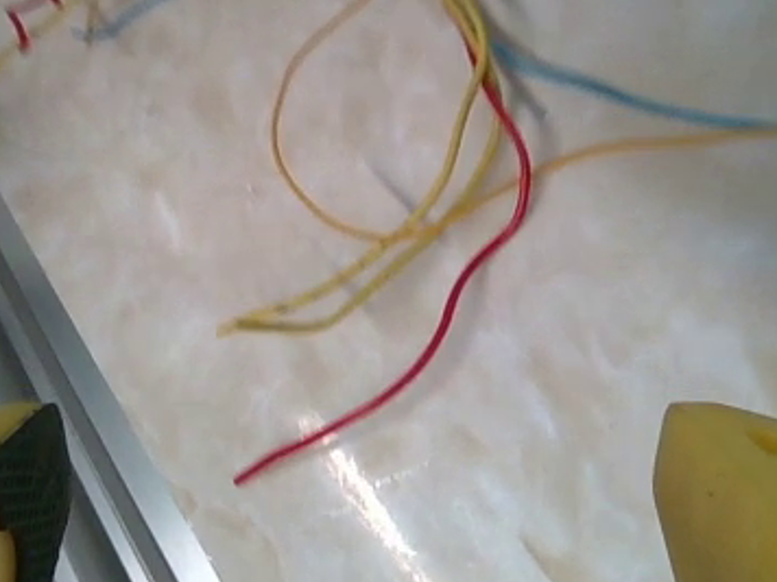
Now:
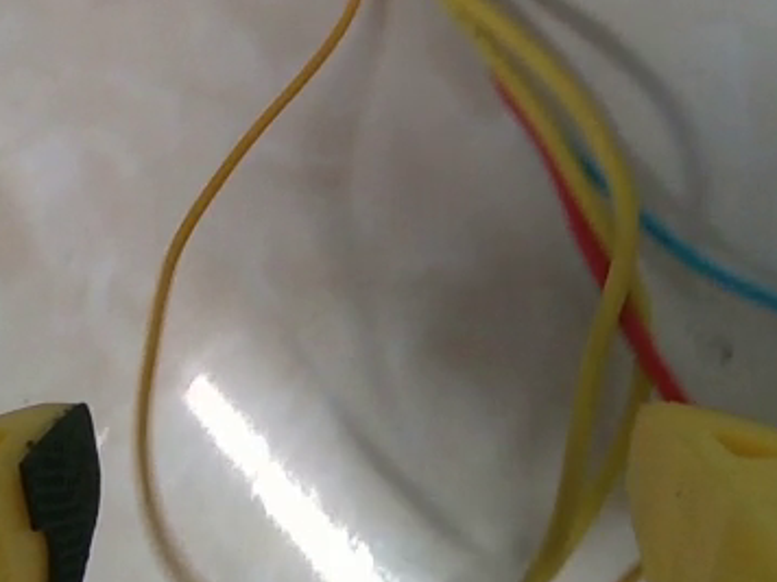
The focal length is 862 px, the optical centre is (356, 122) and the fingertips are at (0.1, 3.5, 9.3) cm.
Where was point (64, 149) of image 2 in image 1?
[249, 63]
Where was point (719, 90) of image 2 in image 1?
[544, 1]
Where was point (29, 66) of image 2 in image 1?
[235, 29]
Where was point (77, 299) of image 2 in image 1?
[251, 131]
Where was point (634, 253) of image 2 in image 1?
[489, 57]
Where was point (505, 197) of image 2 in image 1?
[449, 60]
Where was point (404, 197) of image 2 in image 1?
[405, 66]
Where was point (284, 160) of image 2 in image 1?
[352, 56]
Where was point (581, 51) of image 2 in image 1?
out of view
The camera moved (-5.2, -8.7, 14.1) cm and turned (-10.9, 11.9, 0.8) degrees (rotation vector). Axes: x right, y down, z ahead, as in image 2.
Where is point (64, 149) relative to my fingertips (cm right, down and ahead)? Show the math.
Match in image 1: (249, 63)
Lens distortion: small
Without the rotation = (249, 63) rotated by (10.9, -11.9, -0.8) degrees = (50, -111)
Parallax in y = -111 - 149 = -260 px
Pixels from centre = -111 - 122 = -233 px
Depth = (focal length * move down - pixels from centre * move ahead) / parallax = (862 * (-8.7) - (-233) * 14.1) / (-260) = (-7499.4 - (-3285.3)) / (-260) = -4214.1 / (-260) = 16.2 cm
Right of the camera = (x - centre x) * depth / focal length = (64 - 356) * 16.2 / 862 = -5.5 cm
Down from the camera = (y - centre y) * depth / focal length = (149 - 122) * 16.2 / 862 = 0.5 cm
From the fingertips = (right, down, depth) - fingertips = (-5.5, 0.5, 16.2) - (0.1, 3.5, 9.3) = (-5.6, -3.0, 6.9) cm
Between the fingers? no
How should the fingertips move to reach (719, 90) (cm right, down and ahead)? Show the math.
Match in image 1: (544, 1)
Lens distortion: small
Without the rotation = (544, 1) rotated by (10.9, -11.9, -0.8) degrees = (363, -170)
Parallax in x = 363 - 719 = -356 px
Pixels from centre = 363 - 356 = 7 px
Depth = (focal length * move right - pixels from centre * move ahead) / parallax = (862 * (-5.2) - 7 * 14.1) / (-356) = (-4482.4 - 98.7) / (-356) = -4581.1 / (-356) = 12.9 cm
Right of the camera = (x - centre x) * depth / focal length = (719 - 356) * 12.9 / 862 = 5.4 cm
Down from the camera = (y - centre y) * depth / focal length = (90 - 122) * 12.9 / 862 = -0.5 cm
From the fingertips = (right, down, depth) - fingertips = (5.4, -0.5, 12.9) - (0.1, 3.5, 9.3) = (5.3, -4.0, 3.6) cm
Between the fingers? no
